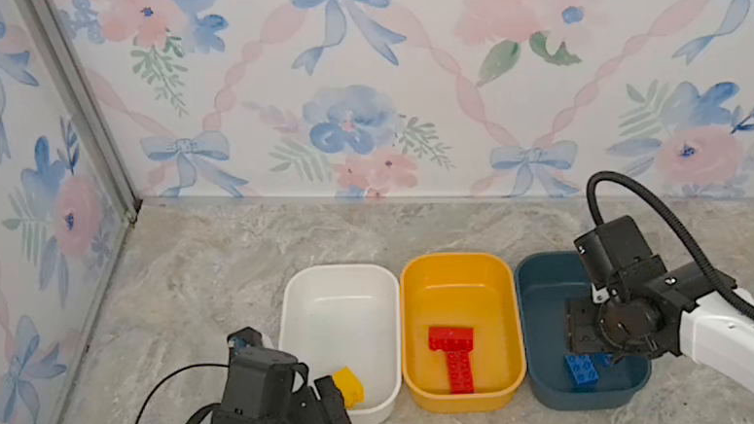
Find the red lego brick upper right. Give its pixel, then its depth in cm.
(441, 337), 102.8 cm
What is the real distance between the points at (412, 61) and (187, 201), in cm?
47.3
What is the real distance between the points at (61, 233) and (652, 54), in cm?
90.6
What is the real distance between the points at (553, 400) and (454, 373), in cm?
13.8
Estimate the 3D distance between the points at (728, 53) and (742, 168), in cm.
23.9
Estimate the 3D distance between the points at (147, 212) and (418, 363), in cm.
56.2
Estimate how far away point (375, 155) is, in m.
1.196
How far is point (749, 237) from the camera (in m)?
1.190
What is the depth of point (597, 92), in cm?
110.5
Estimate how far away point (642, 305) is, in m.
0.655
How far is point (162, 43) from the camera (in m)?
1.036
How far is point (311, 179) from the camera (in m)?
1.238
